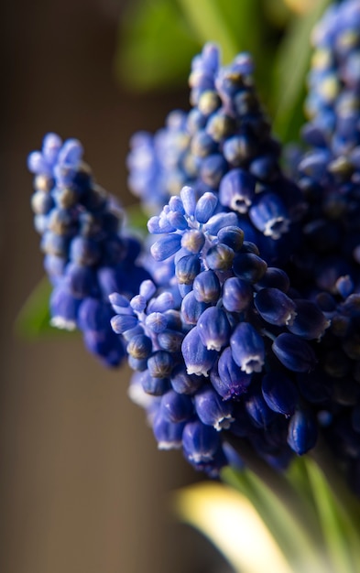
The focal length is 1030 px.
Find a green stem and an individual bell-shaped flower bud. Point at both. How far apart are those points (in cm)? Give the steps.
Green stem: at (279, 490), depth ≈ 15.8 cm
Individual bell-shaped flower bud: at (247, 348), depth ≈ 12.8 cm
Gap in the image plane ≈ 2.5 cm
Depth gap = 15.8 - 12.8 = 3.0 cm
Straight-line distance = √(gap in the image plane² + depth gap²) = √(2.5² + 3.0²) = 3.9 cm
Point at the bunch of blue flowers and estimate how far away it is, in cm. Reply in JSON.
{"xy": [81, 245], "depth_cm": 15.0}
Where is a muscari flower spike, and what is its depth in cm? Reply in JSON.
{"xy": [214, 335], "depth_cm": 12.8}
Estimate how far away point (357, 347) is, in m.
0.14
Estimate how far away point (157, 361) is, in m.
0.14
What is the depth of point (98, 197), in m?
0.15
